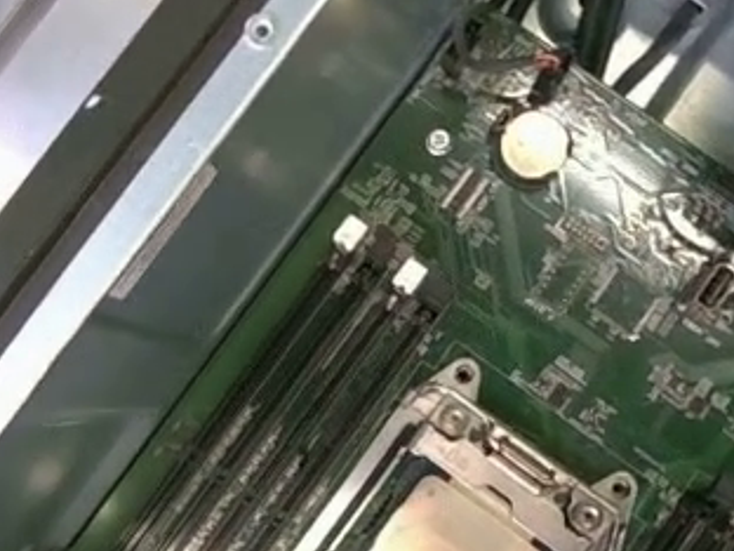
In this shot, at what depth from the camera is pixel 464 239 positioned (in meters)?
0.278

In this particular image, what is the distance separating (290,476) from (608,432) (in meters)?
0.093

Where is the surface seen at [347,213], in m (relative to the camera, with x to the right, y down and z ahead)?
(-0.006, -0.018, 0.279)

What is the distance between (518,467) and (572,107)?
108mm

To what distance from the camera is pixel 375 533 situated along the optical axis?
0.263 meters

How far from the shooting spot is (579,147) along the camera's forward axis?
282mm

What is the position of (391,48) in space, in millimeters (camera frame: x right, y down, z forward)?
(6, -58, 242)

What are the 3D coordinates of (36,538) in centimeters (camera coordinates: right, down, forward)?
(-8.6, 6.8, 23.7)

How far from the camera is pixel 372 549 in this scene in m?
0.258

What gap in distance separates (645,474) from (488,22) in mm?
142

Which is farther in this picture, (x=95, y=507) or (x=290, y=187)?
(x=95, y=507)

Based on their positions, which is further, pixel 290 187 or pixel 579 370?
pixel 579 370

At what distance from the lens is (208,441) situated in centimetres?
26.9

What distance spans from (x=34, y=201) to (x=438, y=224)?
166mm

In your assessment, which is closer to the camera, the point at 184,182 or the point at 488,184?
the point at 184,182

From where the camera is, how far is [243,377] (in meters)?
0.271

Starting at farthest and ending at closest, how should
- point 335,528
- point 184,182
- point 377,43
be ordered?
point 335,528 > point 377,43 > point 184,182

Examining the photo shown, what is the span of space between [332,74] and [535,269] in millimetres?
100

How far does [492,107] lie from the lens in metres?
0.284

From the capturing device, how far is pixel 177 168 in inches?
5.08

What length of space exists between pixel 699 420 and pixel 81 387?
0.177 metres

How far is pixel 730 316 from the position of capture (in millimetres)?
275

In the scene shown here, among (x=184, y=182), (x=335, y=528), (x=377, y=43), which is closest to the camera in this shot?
(x=184, y=182)
